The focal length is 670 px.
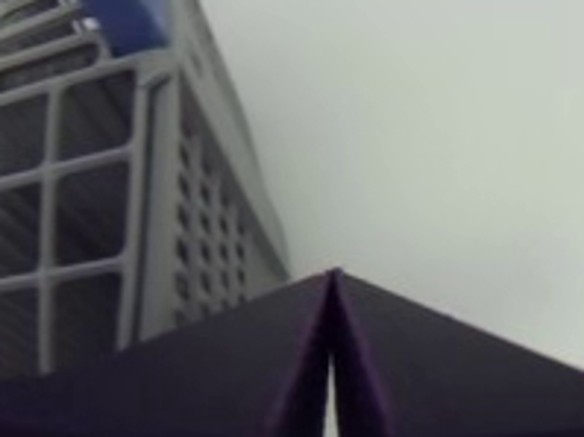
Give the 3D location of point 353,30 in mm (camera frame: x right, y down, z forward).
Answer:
(25, -77, 267)

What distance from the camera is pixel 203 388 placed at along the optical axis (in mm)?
59

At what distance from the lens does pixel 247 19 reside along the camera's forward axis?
0.929 feet

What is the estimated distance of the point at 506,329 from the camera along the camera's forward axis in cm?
19.9

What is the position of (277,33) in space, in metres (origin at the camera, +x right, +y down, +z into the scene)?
(-0.007, -0.078, 0.276)

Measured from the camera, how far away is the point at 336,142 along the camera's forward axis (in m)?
0.24

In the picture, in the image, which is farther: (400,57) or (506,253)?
(400,57)

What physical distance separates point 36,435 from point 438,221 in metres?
0.19

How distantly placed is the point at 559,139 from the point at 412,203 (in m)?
0.06

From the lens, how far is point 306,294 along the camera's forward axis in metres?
0.09

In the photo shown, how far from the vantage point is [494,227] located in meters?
0.21

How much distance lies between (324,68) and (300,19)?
1.24 inches

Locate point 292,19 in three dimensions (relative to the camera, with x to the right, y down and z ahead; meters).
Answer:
(0.000, -0.085, 0.278)

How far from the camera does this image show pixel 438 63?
0.821 feet

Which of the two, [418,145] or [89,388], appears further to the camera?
[418,145]

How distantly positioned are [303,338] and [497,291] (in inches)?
5.80

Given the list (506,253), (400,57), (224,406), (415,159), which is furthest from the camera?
(400,57)

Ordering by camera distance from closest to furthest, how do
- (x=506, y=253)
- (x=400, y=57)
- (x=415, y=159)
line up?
(x=506, y=253)
(x=415, y=159)
(x=400, y=57)

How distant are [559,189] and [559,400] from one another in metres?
0.18

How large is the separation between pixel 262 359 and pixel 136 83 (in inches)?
3.33

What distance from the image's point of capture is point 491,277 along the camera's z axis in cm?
20.7

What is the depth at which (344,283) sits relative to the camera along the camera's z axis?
0.302ft
